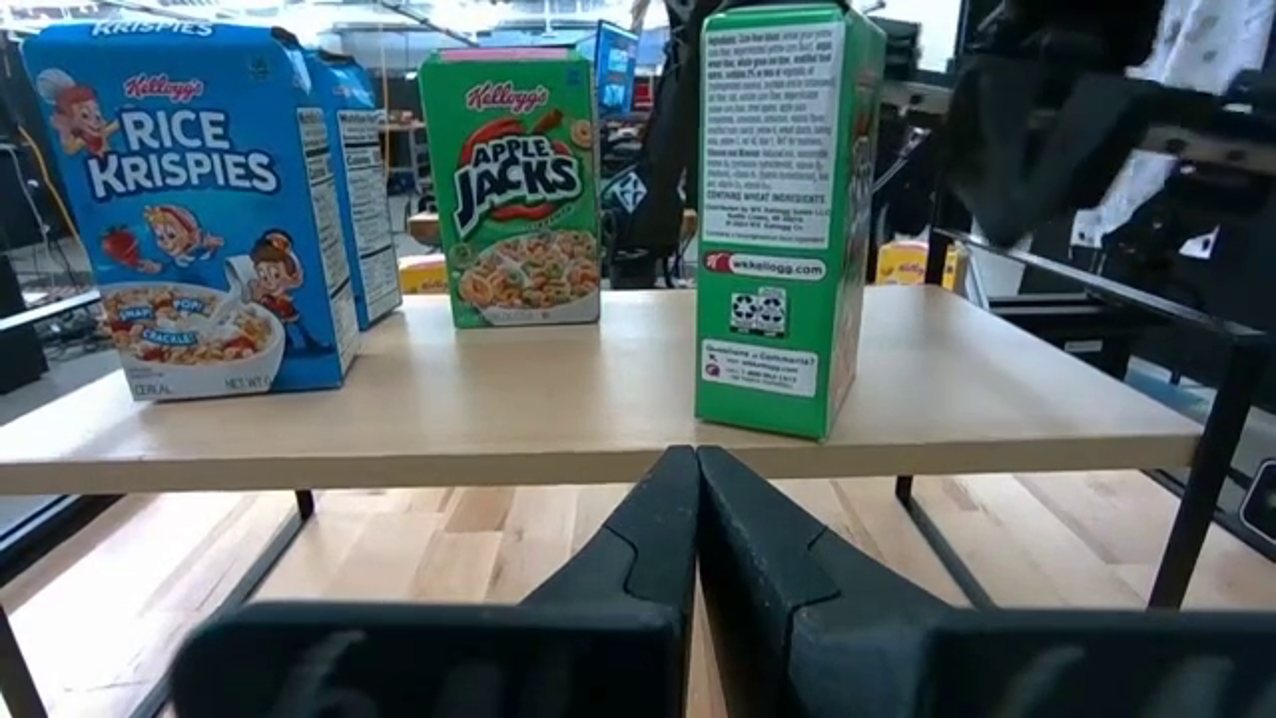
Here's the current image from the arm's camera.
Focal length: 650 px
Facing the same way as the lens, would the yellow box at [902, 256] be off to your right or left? right
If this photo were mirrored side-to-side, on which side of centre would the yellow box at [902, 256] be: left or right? left
